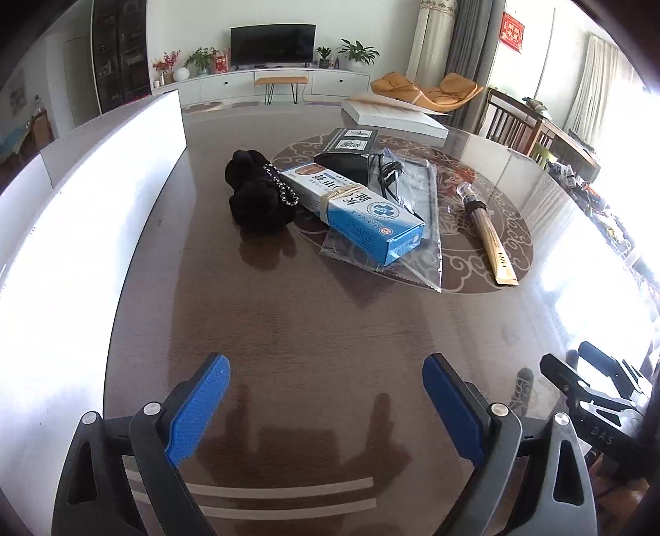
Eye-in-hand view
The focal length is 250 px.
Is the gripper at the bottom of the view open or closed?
The gripper is open.
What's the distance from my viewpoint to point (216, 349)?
Roughly 0.146 m.
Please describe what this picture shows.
The picture shows a glossy brown table in a living room, holding a blue and white box, a clear plastic bag, a gold tube, a fluffy black item and other objects, with gripper jaws in the foreground.
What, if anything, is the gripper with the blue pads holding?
The gripper is not holding anything.
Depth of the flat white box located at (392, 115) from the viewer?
About 0.414 m from the camera.
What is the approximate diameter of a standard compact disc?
A standard compact disc is approximately 12 centimetres in diameter.
